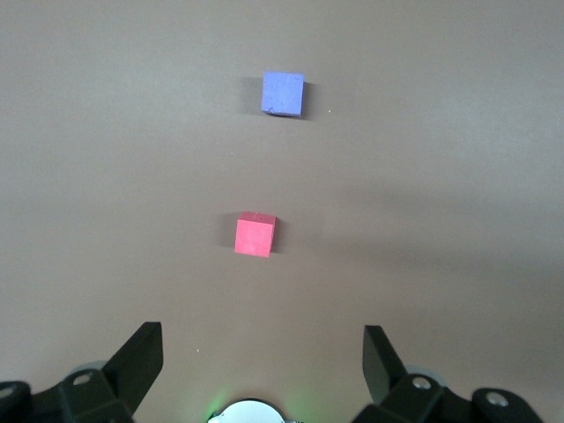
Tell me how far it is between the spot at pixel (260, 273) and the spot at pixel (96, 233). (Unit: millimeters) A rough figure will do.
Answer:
324 millimetres
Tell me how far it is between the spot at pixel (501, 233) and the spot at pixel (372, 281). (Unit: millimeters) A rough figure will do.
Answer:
247 millimetres
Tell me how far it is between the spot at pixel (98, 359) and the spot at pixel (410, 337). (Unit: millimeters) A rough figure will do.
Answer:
644 millimetres
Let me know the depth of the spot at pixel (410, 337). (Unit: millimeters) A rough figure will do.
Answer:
667 millimetres
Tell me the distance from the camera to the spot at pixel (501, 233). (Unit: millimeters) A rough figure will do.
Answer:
613 millimetres
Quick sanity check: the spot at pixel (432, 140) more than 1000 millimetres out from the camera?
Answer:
no
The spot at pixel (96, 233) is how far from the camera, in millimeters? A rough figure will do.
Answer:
650 millimetres
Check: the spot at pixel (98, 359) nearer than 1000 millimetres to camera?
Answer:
yes
